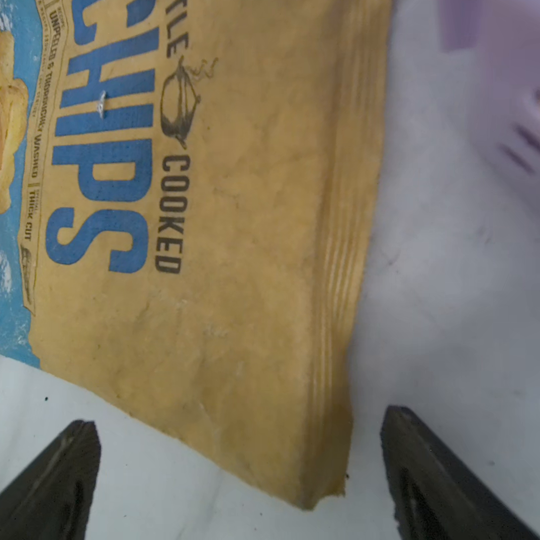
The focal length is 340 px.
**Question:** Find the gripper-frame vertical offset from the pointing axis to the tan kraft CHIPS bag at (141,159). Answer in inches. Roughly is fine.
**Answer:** Go 2 inches up.

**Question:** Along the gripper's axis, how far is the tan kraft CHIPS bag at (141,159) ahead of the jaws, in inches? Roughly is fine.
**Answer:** About 2 inches along the axis.

